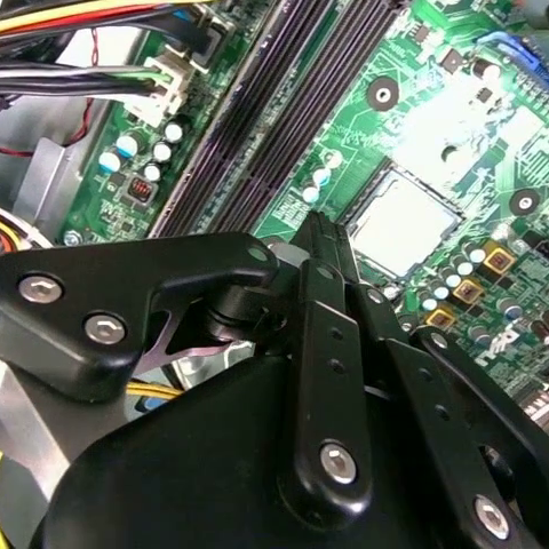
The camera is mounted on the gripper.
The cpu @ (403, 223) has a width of 3 centimetres.
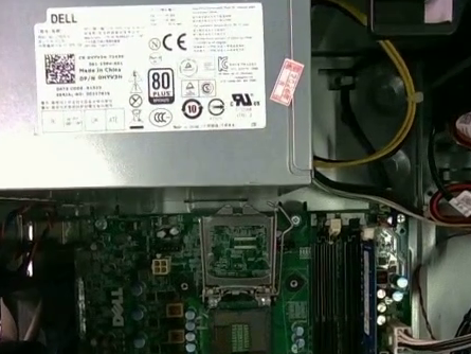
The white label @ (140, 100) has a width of 4 centimetres.
